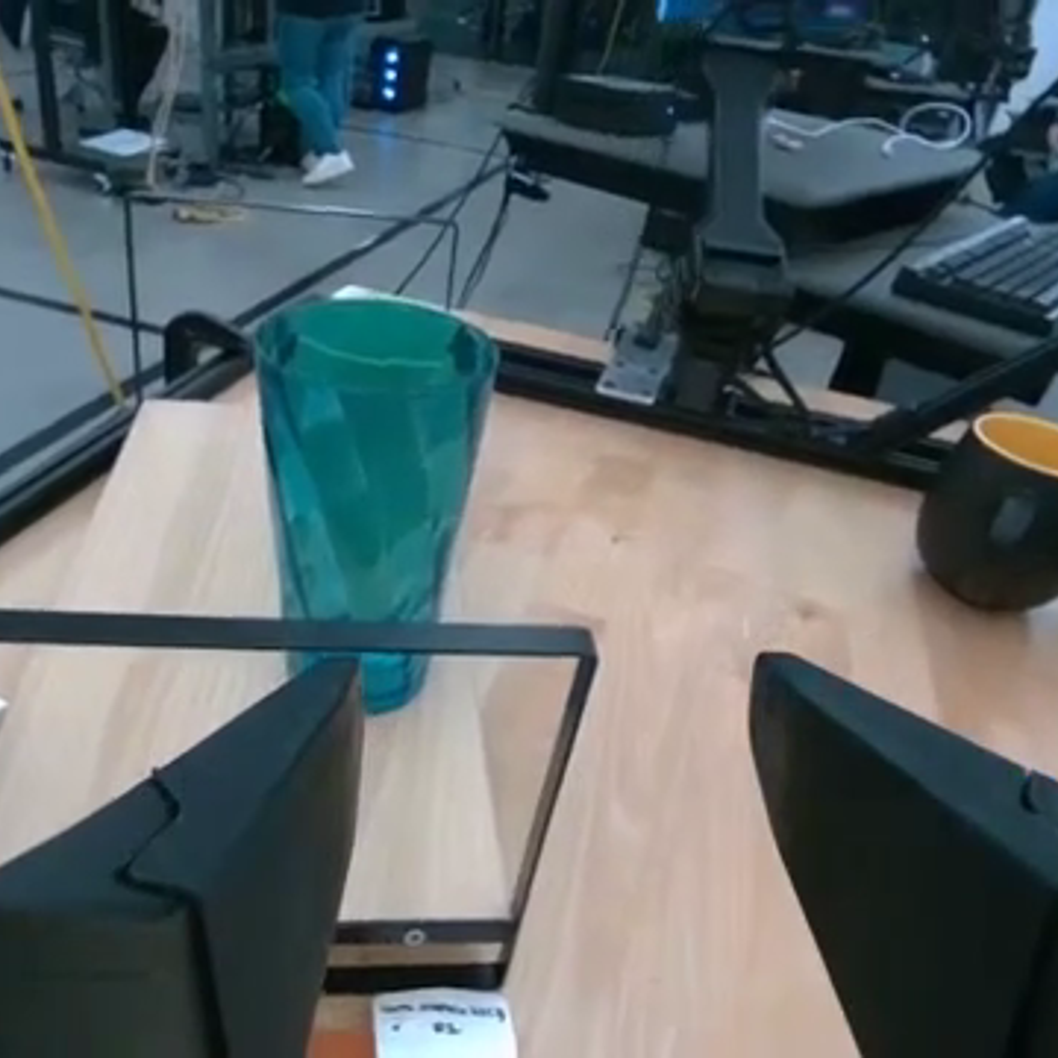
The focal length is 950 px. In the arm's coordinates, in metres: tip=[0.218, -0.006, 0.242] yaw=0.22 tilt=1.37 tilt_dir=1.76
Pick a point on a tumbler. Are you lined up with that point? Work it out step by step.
Tumbler: pixel (374, 483)
Going straight down, the gripper lands: below the image
Gap right in the image ≈ -0.034 m
Gap up in the image ≈ 0.216 m
Image right, in the arm's axes = (cos(yaw), sin(yaw)) = (cos(0.22), sin(0.22)) = (0.976, 0.218)
Image up, in the arm's axes = (-sin(yaw), cos(yaw)) = (-0.218, 0.976)
Move = gap right · image right + gap up · image up = -0.034 · (0.976, 0.218) + 0.216 · (-0.218, 0.976) = (-0.080, 0.203) m
Target = tip + move = (0.218, -0.006) + (-0.080, 0.203) = (0.138, 0.197) m
Distance to move = √((-0.080)² + 0.203²) = 0.218 m
Lined up (within 0.02 m)? 0.218 ≥ 0.02, so no
